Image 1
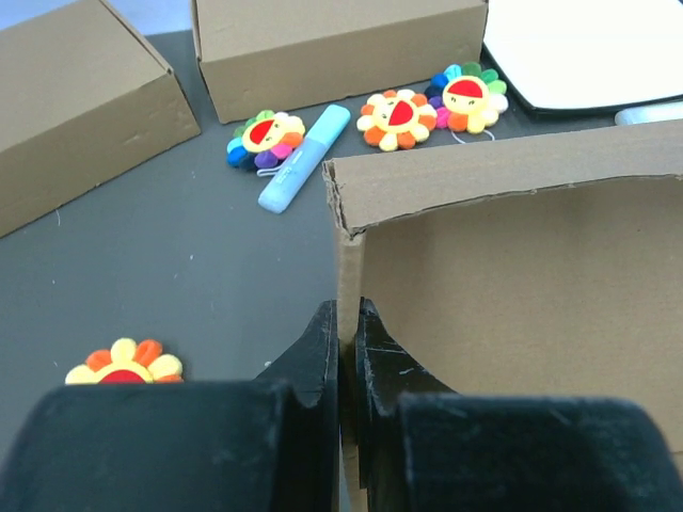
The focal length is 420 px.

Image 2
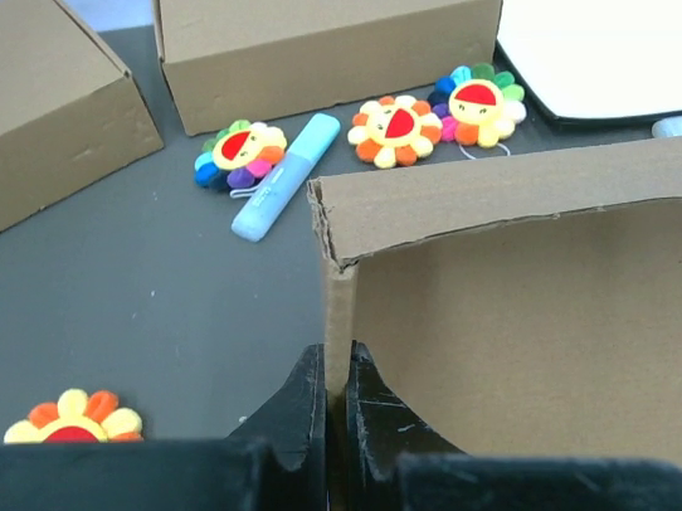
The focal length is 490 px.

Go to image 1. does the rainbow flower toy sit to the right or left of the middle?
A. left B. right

B. right

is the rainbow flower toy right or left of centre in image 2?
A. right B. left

A. right

